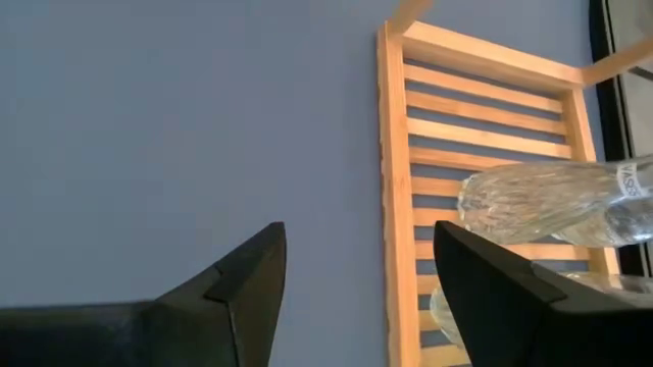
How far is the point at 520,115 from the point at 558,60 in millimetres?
120

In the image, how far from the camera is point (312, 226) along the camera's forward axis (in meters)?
0.24

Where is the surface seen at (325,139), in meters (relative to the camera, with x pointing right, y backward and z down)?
(0.001, -0.264, -0.036)

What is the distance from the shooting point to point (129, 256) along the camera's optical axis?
0.20m

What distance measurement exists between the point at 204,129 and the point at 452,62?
0.24m

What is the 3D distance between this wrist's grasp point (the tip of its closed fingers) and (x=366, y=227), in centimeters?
15.3

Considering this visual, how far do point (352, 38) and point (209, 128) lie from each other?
0.15 meters

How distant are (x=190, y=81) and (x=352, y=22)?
0.15 m

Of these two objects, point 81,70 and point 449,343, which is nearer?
point 81,70

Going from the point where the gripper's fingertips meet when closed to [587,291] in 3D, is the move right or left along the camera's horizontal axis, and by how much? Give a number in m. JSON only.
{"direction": "right", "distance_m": 0.040}

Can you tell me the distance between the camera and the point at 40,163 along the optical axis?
0.20 metres

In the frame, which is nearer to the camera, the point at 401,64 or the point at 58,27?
the point at 58,27

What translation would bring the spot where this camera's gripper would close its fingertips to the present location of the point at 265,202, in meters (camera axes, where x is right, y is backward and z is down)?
(-0.052, -0.127, -0.006)

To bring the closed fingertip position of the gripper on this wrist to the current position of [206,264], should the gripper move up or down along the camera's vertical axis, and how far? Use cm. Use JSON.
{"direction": "down", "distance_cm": 3.3}

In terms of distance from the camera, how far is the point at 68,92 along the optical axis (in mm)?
209

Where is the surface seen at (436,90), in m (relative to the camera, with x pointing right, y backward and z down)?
(0.106, -0.314, -0.090)

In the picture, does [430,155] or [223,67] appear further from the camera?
[430,155]

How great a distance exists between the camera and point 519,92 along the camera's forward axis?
354mm

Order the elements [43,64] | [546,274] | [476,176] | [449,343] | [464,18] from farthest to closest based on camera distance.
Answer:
[464,18] → [476,176] → [449,343] → [43,64] → [546,274]

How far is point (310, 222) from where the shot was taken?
0.24 metres

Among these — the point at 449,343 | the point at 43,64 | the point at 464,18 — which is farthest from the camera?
the point at 464,18

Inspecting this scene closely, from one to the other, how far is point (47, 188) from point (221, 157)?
0.333 feet

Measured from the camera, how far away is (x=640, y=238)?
0.25 meters

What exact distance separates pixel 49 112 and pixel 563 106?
476mm

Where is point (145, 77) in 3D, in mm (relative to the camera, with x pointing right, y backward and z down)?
(-123, -227, -73)

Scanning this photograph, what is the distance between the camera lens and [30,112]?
7.83 inches

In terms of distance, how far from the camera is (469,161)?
0.31 m
